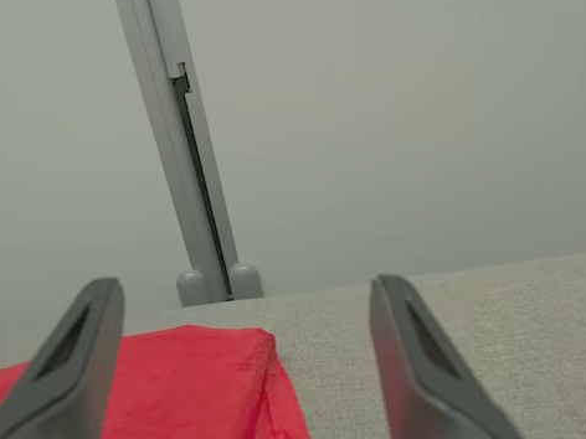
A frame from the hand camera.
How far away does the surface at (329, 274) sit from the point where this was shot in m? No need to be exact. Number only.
0.78
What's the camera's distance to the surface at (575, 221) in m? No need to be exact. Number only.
0.75
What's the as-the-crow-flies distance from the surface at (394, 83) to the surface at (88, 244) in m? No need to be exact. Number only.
0.42
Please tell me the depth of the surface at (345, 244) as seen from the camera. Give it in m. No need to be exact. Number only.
0.77
